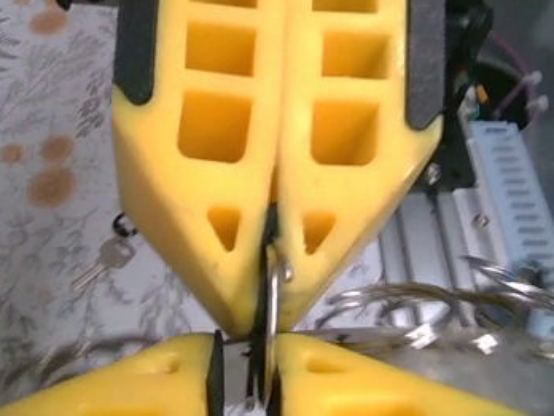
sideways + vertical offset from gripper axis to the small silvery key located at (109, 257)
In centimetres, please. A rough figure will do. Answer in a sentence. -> Go 9 cm left and 21 cm down.
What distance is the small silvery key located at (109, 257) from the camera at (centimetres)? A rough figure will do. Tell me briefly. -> About 46 cm.
